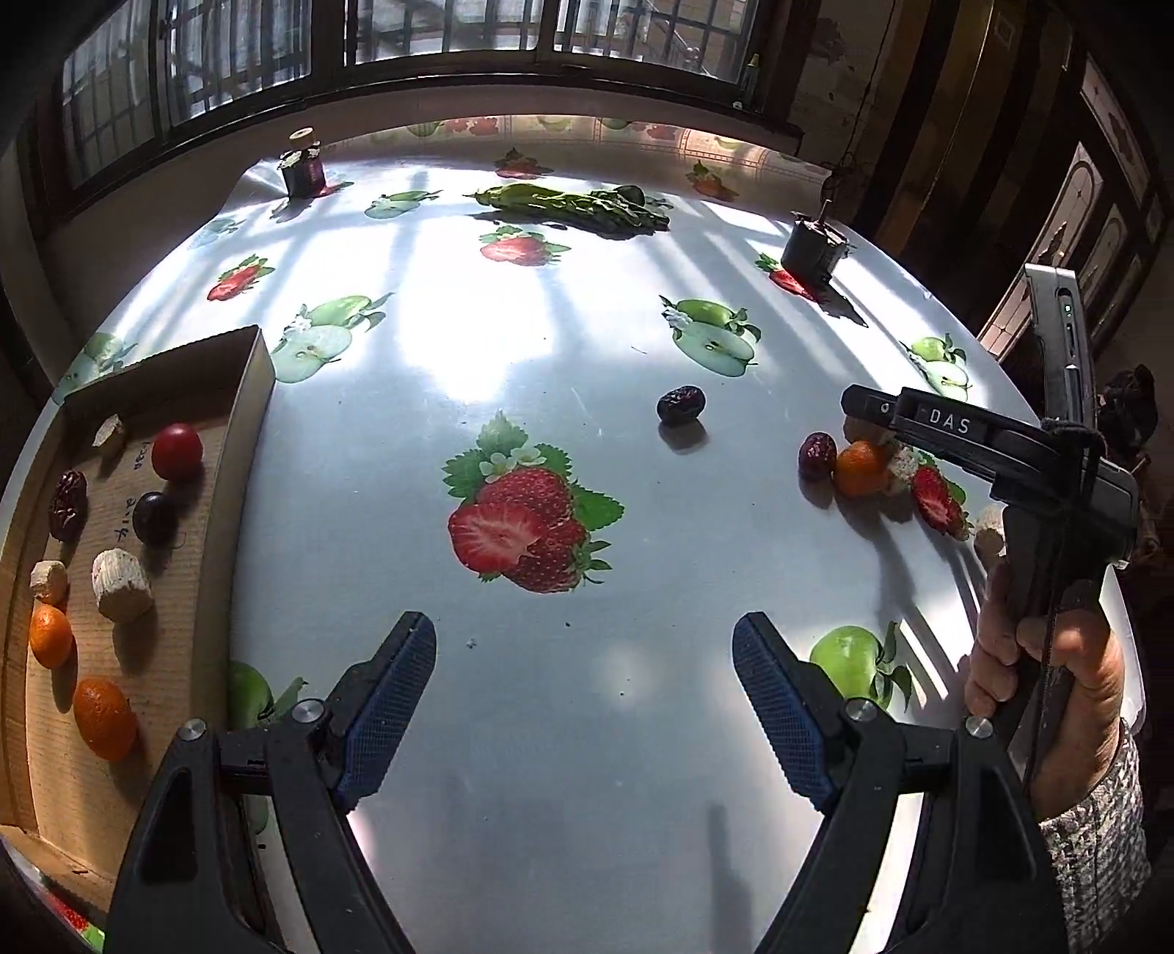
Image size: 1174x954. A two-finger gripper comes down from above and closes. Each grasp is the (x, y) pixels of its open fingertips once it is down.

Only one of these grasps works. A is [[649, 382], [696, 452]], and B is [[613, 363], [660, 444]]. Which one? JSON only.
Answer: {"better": "A", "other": "slips"}

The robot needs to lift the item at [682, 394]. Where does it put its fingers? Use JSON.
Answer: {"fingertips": [[659, 392], [698, 438]]}

